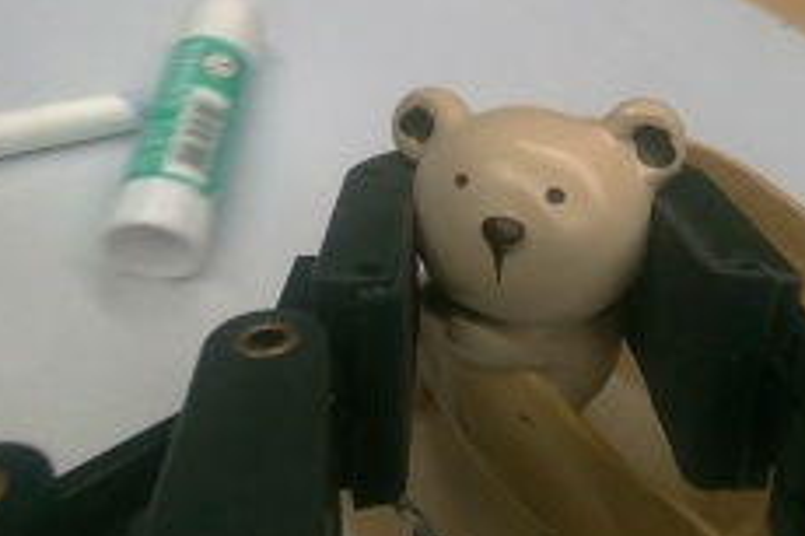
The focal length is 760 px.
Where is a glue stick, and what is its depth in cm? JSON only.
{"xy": [162, 225], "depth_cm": 18.5}
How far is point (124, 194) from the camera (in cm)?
19.0
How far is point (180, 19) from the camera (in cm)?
27.1
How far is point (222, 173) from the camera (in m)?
0.210
